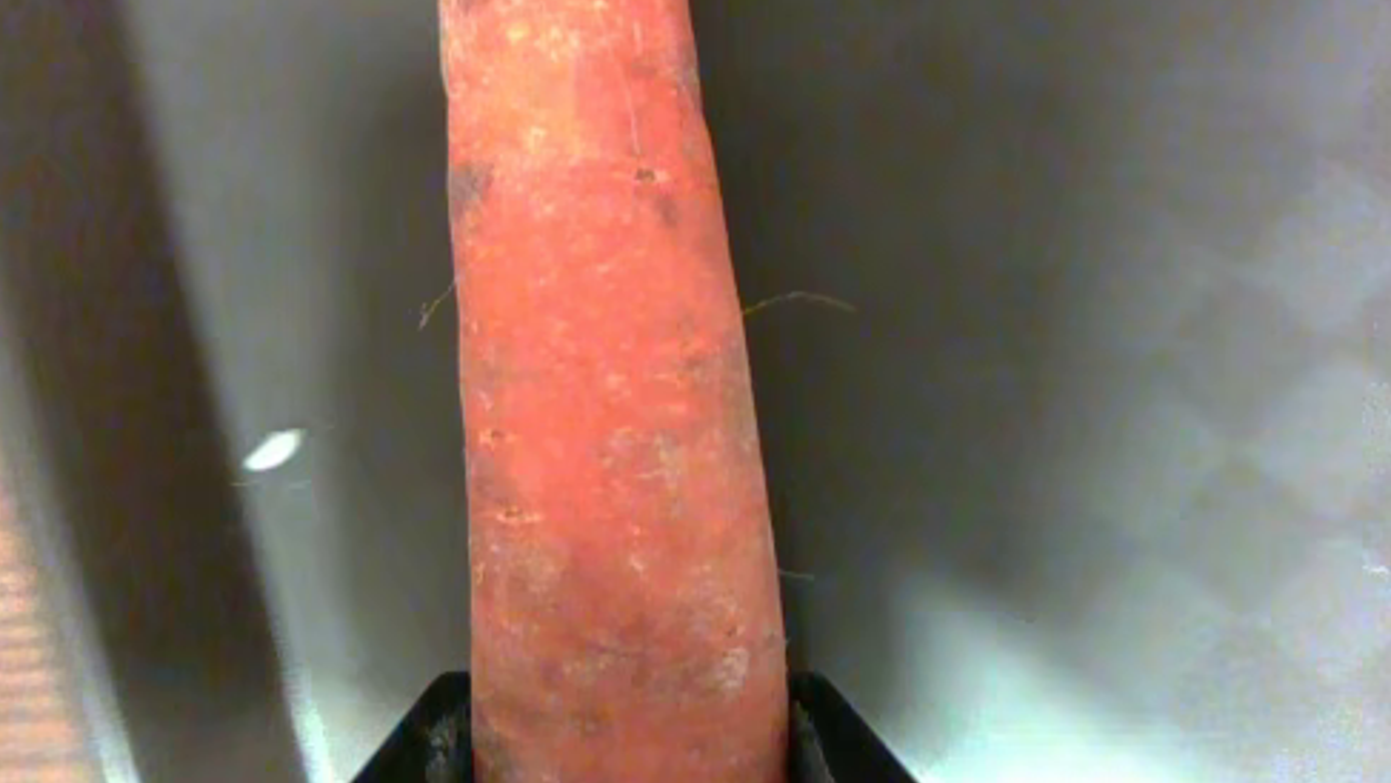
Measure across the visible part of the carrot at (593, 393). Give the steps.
Real size ≈ 2.4 cm
Edges: (463, 399), (749, 386)
Size in pixels = √((749 − 463)² + (399 − 386)²) = 286 px
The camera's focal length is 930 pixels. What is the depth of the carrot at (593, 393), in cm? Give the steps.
Depth = focal length × real size / size in pixels = 930 × 2.4 / 286 = 7.8 cm
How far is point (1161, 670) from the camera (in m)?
0.092
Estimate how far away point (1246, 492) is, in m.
0.088
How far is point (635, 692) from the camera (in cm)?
7.2
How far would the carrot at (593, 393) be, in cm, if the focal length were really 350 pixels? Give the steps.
Depth = focal length × real size / size in pixels = 350 × 2.4 / 286 = 2.9 cm
